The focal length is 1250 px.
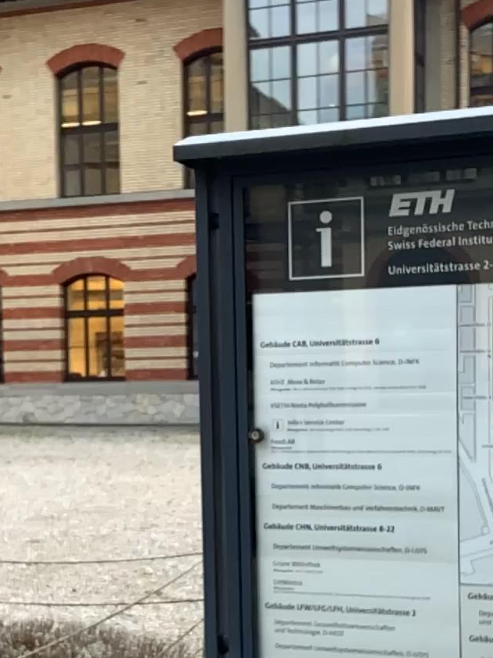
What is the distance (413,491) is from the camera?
8.12 feet

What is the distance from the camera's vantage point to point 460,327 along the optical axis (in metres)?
2.44

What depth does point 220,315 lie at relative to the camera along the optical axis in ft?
8.53

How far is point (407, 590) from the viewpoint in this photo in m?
2.47

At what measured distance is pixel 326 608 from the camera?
8.25 ft

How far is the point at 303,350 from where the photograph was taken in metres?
2.54

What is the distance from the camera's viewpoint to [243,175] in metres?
2.56

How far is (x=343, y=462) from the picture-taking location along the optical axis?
2515mm

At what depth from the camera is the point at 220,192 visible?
8.46ft
